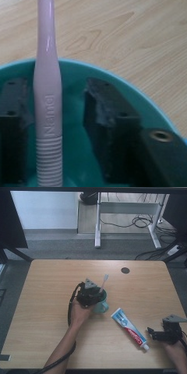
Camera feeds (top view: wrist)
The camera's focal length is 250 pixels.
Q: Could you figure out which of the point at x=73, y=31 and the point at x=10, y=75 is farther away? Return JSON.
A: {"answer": "point at x=73, y=31"}
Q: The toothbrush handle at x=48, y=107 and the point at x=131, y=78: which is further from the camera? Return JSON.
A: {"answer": "point at x=131, y=78"}
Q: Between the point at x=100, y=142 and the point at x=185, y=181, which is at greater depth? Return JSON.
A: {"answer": "point at x=100, y=142"}
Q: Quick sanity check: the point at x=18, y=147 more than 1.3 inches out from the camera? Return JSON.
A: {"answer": true}
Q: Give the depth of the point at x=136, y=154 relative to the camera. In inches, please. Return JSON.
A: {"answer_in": 3.0}
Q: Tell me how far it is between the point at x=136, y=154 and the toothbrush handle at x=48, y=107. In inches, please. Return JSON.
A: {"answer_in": 1.5}
